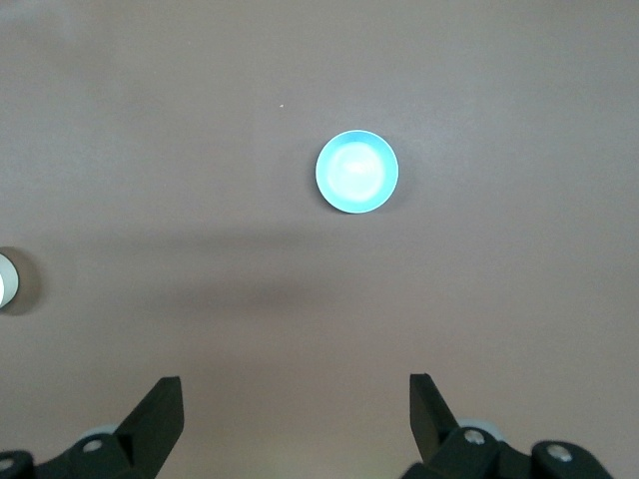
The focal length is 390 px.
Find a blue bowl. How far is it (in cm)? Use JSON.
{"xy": [357, 171], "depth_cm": 59.5}
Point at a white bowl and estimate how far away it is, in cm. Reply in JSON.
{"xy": [5, 281], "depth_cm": 61.2}
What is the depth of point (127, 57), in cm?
58.8
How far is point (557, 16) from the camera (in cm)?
55.4
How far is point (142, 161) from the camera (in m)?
0.61
